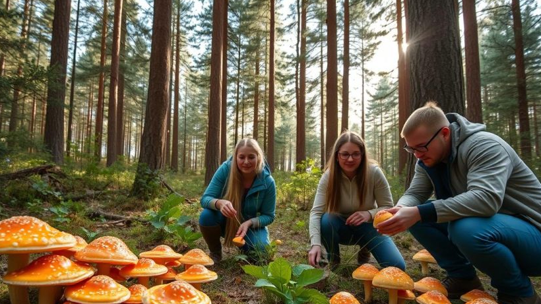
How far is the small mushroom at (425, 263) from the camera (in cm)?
293.4
